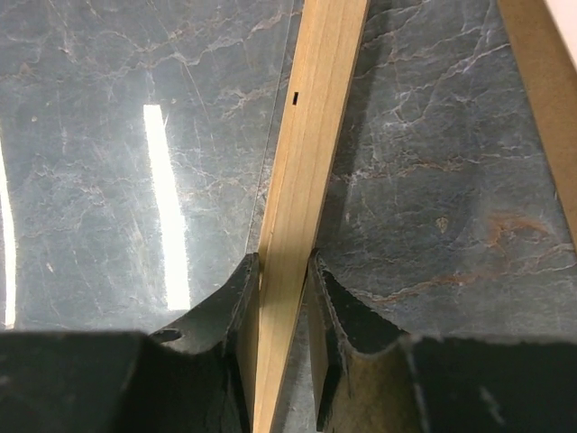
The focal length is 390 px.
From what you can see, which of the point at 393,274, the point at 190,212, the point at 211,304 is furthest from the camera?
the point at 190,212

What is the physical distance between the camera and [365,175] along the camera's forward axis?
0.141 m

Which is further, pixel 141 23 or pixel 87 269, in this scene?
pixel 87 269

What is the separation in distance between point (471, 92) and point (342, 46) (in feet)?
0.145

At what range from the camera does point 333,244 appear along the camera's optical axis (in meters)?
0.149

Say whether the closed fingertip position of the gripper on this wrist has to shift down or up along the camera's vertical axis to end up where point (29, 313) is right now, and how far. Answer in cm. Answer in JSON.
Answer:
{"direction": "down", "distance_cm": 3.6}

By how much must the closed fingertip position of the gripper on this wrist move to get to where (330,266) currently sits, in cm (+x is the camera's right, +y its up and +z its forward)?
(1.8, -0.2, 0.2)

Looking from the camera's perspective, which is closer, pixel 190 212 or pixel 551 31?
pixel 551 31

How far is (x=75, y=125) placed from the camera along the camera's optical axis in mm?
178

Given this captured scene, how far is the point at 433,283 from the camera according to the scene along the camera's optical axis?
5.50 inches

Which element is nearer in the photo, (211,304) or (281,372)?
(211,304)

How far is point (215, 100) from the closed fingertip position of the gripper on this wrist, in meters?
0.069

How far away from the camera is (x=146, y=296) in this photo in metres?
0.183

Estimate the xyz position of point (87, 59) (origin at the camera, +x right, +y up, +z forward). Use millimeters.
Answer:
(-88, 68, 170)

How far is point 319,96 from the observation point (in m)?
0.133

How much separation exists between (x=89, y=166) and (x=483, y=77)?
0.166m

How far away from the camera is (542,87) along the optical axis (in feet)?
0.387

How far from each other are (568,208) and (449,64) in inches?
2.33

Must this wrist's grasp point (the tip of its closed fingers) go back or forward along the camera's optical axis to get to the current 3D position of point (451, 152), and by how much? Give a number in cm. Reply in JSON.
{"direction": "back", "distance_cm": 1.9}

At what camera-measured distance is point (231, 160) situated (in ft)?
0.513

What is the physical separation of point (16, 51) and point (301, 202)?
15.6cm

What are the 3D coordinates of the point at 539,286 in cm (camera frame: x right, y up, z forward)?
(8.4, -2.3, 12.9)

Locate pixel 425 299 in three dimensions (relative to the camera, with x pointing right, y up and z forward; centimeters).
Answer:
(5.0, -3.0, 14.2)

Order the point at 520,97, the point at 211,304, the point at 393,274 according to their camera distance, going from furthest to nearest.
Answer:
the point at 393,274 > the point at 520,97 > the point at 211,304

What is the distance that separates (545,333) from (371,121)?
0.306 feet

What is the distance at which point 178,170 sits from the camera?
165 millimetres

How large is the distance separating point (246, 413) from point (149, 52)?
0.141 metres
